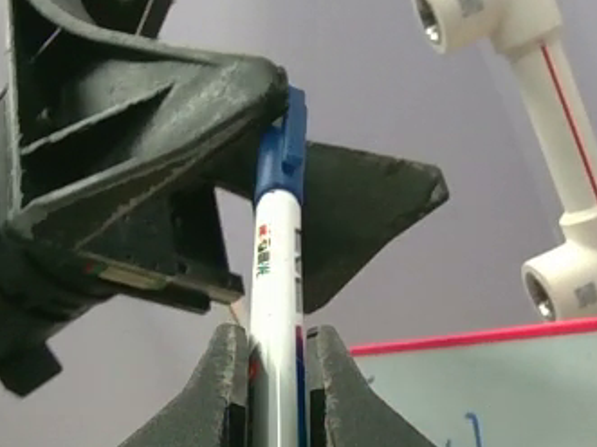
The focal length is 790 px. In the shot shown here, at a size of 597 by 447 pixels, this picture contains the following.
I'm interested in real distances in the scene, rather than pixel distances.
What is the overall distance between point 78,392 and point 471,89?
0.57 m

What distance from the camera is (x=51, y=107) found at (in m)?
0.24

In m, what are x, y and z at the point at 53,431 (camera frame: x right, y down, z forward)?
(-0.234, 0.198, 0.732)

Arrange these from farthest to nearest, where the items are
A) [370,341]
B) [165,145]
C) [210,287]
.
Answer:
[370,341], [210,287], [165,145]

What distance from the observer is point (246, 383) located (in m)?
0.12

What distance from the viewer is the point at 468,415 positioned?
393 millimetres

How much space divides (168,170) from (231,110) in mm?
24

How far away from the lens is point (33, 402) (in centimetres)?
72.9

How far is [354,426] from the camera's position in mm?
93

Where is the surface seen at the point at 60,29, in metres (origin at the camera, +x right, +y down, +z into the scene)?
(-0.071, -0.058, 0.235)

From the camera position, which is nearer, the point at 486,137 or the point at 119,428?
the point at 119,428

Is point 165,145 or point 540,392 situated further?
point 540,392

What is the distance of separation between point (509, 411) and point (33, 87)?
26.0cm

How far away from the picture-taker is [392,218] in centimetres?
25.2

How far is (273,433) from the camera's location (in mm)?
115

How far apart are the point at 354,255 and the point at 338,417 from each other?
16.3 cm

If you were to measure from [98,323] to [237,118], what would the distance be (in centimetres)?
61.2

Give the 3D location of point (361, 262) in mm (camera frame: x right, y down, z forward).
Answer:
(21, 13, 259)

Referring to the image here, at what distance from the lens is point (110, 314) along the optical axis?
30.04 inches

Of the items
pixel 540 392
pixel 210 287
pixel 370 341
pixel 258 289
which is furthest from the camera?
pixel 370 341

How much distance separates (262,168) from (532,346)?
0.717ft

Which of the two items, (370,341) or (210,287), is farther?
(370,341)

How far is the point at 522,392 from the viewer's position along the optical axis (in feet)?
1.19
